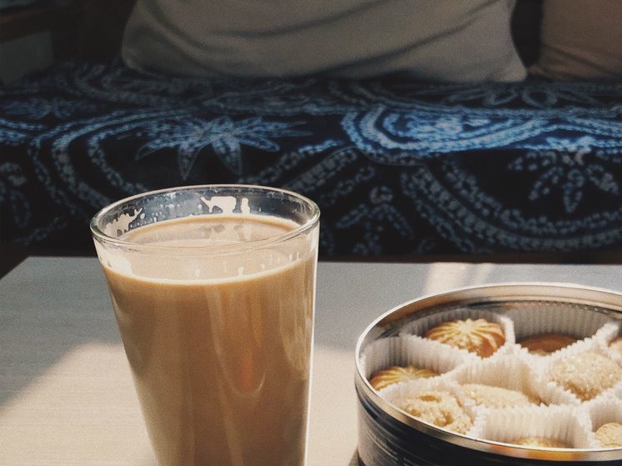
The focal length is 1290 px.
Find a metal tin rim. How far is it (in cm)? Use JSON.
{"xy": [554, 298], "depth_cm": 68.5}
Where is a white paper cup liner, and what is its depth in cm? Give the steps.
Pixel: (513, 378)
Edges: (459, 366), (576, 398)
Span in the image = √((576 − 459)² + (398 − 366)²) = 121 px
Real span ≈ 6.0 cm
Distance from the camera = focal length × real span / span in the image = 1290 × 6.0 / 121 = 64.0 cm
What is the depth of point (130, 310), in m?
0.54
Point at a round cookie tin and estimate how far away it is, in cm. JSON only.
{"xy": [564, 418], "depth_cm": 59.8}
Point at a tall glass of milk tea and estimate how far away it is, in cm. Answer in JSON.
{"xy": [219, 349], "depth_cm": 53.7}
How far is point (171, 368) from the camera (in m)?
0.54
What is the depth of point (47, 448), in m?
0.64
